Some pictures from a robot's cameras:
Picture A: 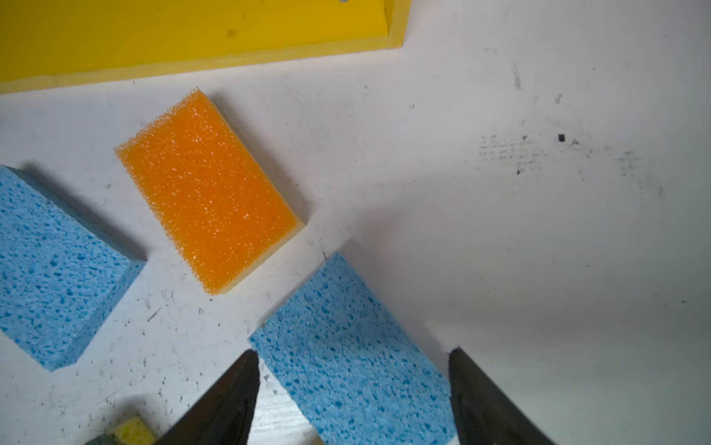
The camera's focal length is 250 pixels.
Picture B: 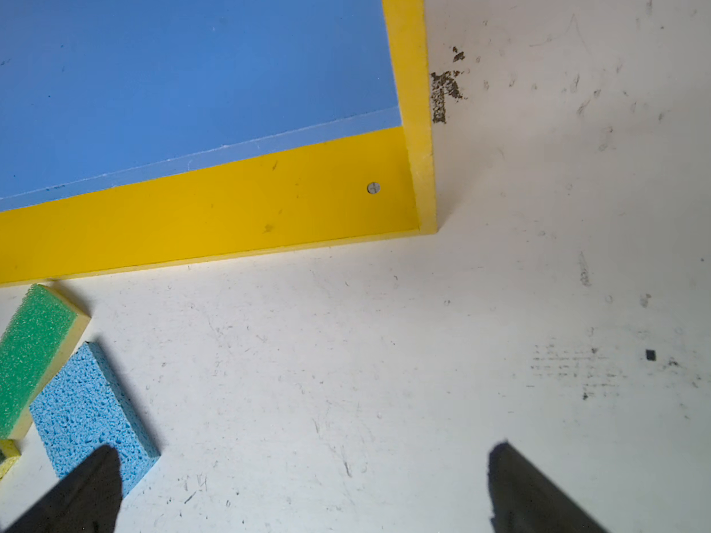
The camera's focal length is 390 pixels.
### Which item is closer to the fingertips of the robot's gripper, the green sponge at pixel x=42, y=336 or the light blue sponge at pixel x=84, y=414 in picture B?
the light blue sponge

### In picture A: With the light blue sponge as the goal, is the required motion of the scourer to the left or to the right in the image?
left

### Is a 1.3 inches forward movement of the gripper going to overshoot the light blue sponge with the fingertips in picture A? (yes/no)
no

